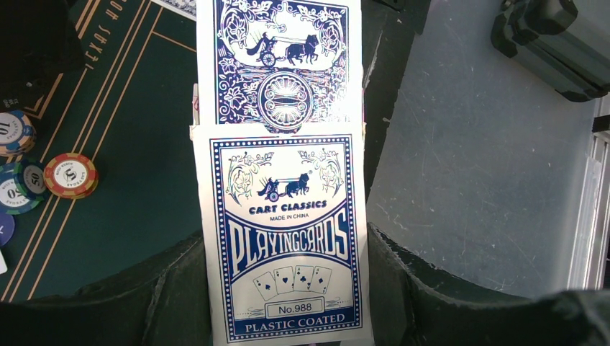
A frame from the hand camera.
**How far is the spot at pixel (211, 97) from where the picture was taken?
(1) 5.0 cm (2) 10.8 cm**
(2) 10.8 cm

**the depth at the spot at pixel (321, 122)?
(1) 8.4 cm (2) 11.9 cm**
(2) 11.9 cm

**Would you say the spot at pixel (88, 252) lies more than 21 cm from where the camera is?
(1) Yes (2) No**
(1) Yes

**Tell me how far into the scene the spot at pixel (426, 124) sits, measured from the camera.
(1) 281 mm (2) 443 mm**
(2) 443 mm

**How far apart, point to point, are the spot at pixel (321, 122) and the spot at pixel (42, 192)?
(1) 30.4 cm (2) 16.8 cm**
(1) 30.4 cm

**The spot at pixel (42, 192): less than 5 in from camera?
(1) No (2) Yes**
(1) No

